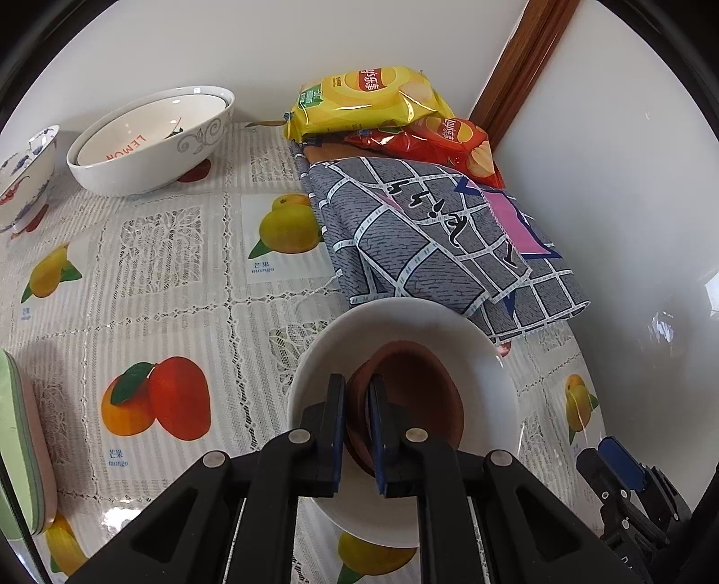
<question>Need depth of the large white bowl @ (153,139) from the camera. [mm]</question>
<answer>approx. 224 millimeters</answer>
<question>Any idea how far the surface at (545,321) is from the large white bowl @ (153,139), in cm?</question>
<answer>approx. 48.8 centimeters</answer>
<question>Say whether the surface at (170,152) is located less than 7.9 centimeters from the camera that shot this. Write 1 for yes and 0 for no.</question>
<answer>0</answer>
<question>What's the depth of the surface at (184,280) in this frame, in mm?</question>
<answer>approx. 174 millimeters</answer>
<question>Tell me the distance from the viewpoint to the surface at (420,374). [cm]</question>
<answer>approx. 13.5 centimeters</answer>
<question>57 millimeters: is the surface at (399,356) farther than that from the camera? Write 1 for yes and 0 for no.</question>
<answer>1</answer>
